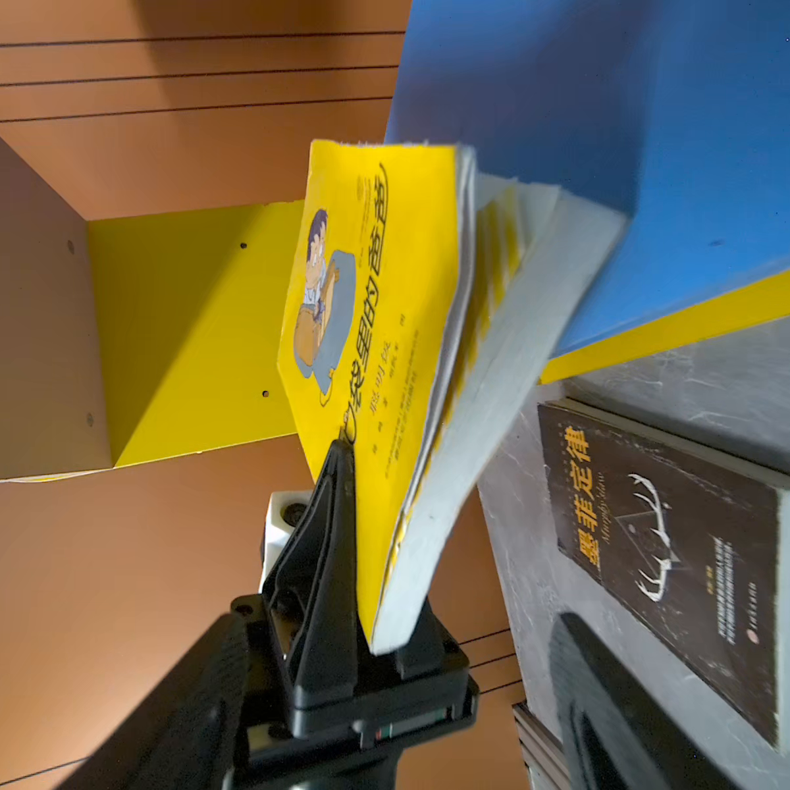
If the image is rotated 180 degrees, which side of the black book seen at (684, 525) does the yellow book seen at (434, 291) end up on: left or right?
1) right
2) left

1

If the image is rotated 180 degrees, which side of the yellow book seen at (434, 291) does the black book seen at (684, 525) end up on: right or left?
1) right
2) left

2

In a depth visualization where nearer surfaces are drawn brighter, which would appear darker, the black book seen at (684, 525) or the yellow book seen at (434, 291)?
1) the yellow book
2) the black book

2

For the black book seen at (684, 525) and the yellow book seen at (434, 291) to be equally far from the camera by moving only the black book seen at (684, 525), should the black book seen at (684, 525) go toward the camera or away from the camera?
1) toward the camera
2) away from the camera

1

